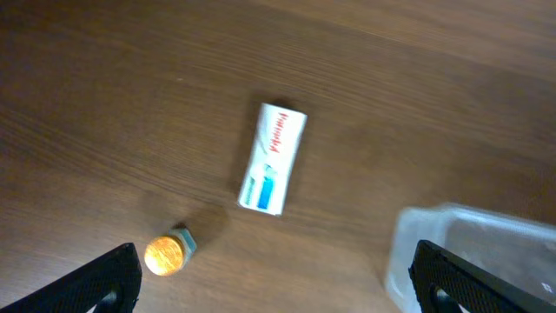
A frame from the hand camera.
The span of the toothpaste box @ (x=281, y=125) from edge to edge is 4.8 cm.
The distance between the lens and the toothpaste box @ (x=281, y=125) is 32.9 cm.
